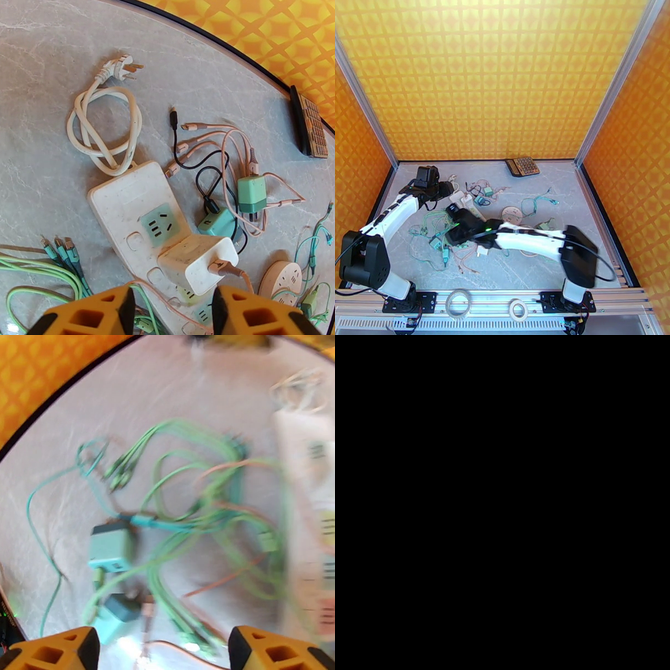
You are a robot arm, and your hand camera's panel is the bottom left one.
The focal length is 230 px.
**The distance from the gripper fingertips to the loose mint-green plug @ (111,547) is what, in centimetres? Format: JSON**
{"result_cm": 13.3}

